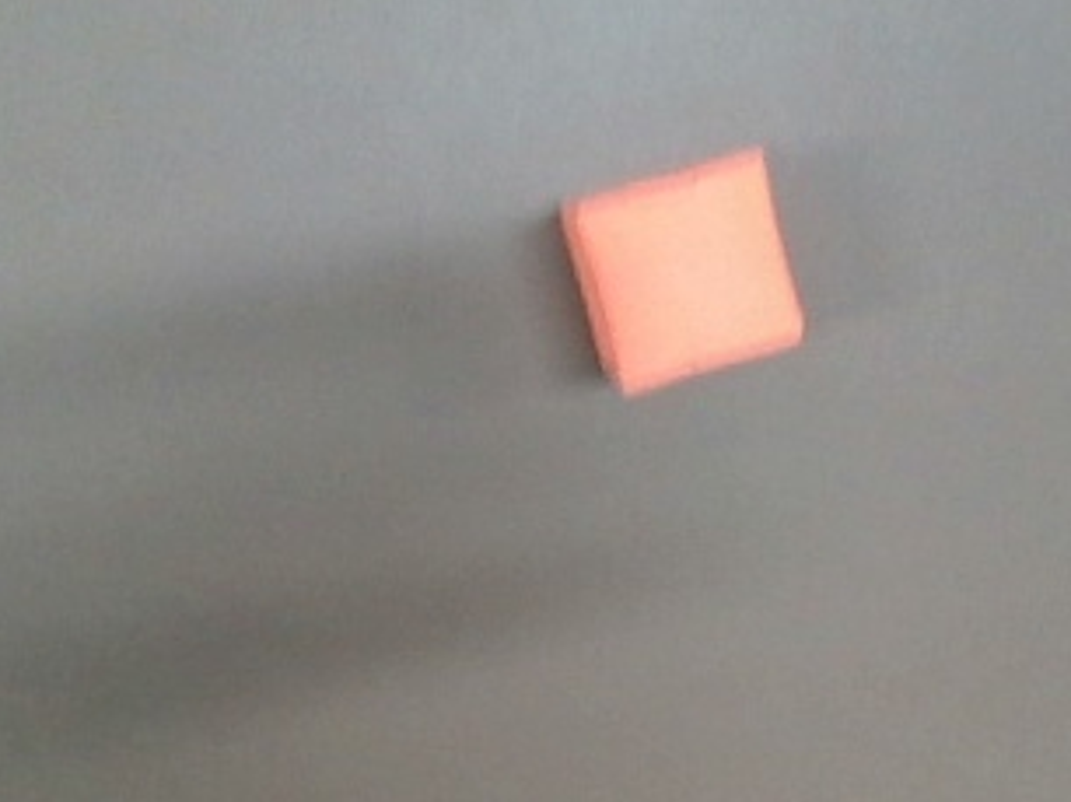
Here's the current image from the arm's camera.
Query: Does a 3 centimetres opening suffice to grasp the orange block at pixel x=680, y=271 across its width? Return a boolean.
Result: False
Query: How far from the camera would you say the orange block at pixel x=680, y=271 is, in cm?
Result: 43.4 centimetres
